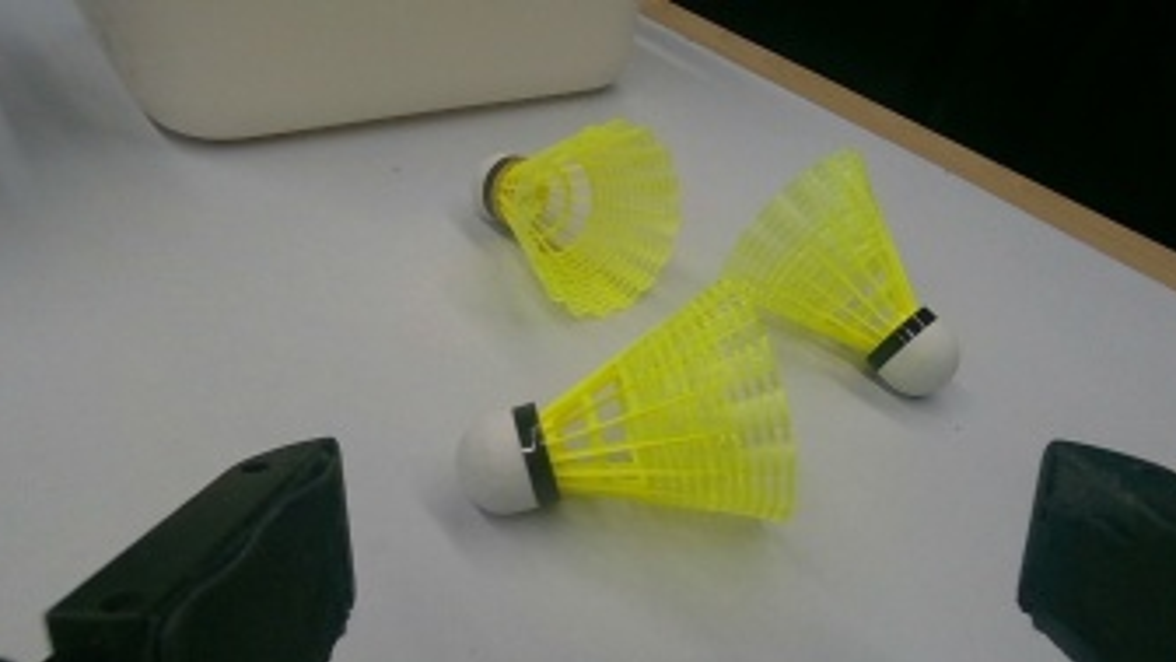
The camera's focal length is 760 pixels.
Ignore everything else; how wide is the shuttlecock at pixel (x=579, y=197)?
The shuttlecock at pixel (x=579, y=197): about 6cm.
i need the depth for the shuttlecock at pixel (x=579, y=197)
Depth: 27cm.
